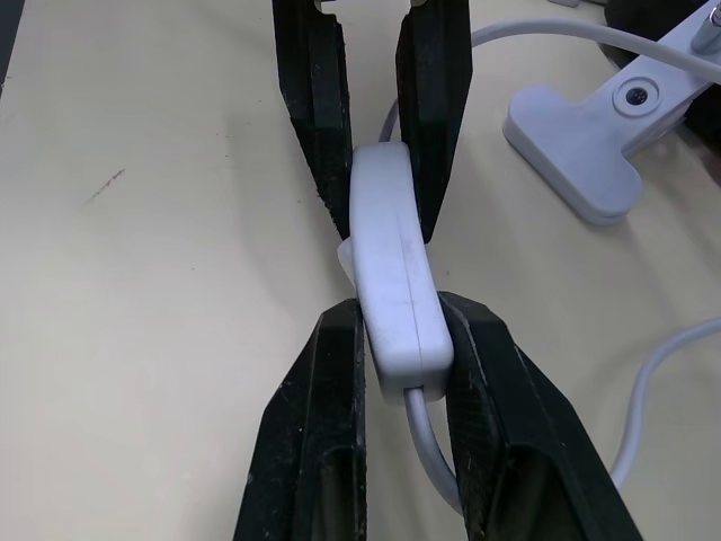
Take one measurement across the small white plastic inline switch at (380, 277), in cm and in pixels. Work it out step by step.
True size ≈ 1.5 cm
Opposite edges: (355, 283), (428, 267)
Size in the image = √((428 - 355)² + (283 - 267)²) = 75 px
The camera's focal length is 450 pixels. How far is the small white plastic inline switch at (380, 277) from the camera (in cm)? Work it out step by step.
Depth = focal length · true size / size in the image = 450 · 1.5 / 75 = 9.0 cm
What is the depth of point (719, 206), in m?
0.220
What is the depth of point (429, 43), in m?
0.107
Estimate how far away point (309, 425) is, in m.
0.064
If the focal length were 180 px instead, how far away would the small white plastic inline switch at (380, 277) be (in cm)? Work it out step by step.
Depth = focal length · true size / size in the image = 180 · 1.5 / 75 = 3.6 cm
